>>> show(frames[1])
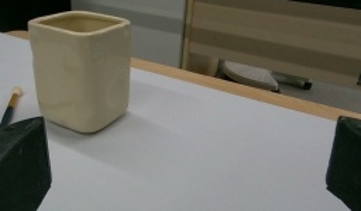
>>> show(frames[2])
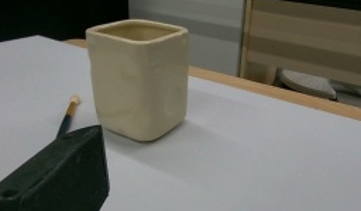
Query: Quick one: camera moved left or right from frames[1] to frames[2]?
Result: Left.
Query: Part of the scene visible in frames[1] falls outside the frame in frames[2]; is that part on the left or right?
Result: Right.
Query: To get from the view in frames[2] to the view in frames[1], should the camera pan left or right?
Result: Right.
